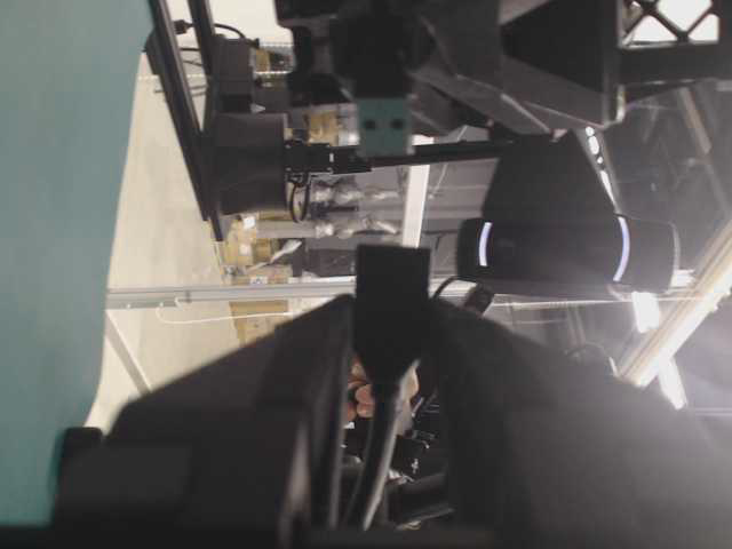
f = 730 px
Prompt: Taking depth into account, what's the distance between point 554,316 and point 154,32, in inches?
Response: 152.9in.

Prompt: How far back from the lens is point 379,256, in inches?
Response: 6.1in.

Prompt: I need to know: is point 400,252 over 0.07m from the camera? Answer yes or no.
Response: Yes.

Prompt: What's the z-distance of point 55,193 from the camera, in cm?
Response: 35.0cm.

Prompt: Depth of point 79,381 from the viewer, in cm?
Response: 38.2cm.

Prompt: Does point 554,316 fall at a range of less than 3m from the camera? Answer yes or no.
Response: No.

